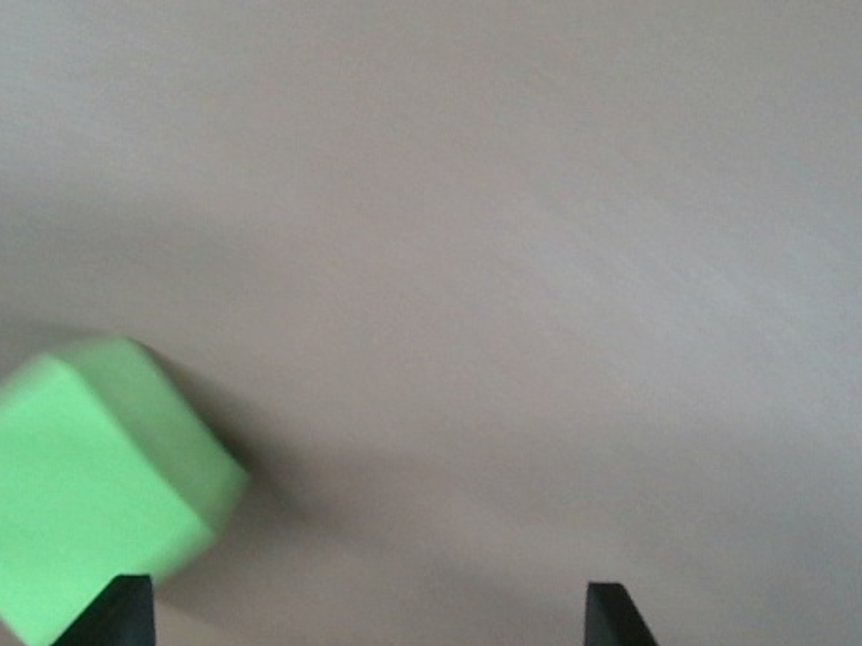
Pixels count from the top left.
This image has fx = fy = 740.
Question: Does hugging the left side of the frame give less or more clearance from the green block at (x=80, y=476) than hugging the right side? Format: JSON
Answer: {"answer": "less"}

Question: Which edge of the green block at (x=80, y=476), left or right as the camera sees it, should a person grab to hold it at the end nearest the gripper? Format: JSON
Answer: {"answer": "right"}

